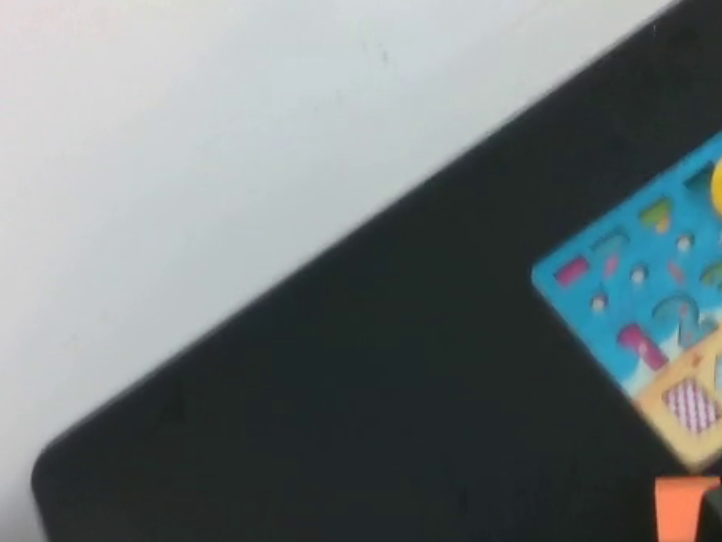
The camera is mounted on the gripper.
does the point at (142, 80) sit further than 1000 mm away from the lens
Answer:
No
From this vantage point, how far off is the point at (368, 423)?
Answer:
658 mm
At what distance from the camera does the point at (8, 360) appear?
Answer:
680 mm
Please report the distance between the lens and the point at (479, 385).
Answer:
643 mm
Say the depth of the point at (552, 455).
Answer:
598 mm
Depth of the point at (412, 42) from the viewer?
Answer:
667 mm
